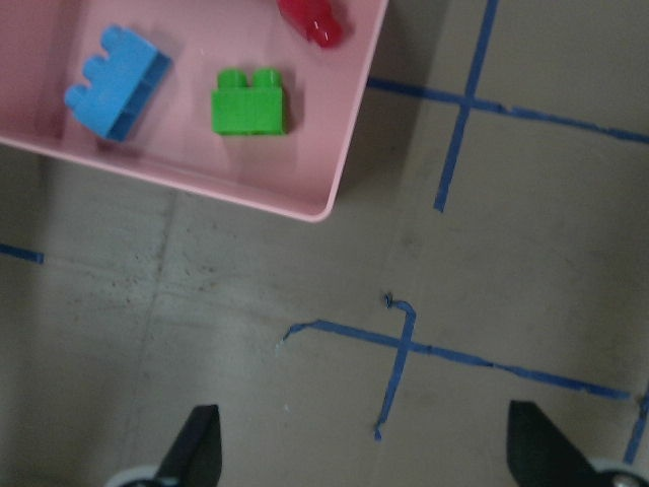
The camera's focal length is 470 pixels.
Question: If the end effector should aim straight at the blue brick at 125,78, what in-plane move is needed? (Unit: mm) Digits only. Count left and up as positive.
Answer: 191, 174

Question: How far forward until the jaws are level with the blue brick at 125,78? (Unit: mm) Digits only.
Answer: 277

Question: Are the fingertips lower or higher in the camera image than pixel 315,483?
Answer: higher

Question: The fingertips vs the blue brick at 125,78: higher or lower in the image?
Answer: lower

